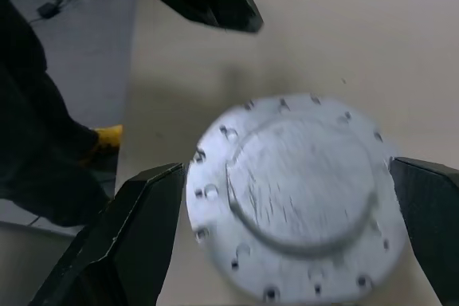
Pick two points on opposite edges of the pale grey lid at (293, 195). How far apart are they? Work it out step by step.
Physical size ~ 7.6 cm
Edges: (279, 96), (309, 305)
Size in pixels = sqrt((309 - 279)**2 + (305 - 96)**2) = 211 px
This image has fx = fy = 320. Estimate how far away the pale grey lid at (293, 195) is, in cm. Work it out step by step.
Depth = focal length * physical size / size in pixels = 320 * 7.6 / 211 = 11.5 cm
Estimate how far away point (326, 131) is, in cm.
11.3
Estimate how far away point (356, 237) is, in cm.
10.8
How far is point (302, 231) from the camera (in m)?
0.11
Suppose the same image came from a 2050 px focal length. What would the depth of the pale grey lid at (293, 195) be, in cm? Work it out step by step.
Depth = focal length * physical size / size in pixels = 2050 * 7.6 / 211 = 73.8 cm
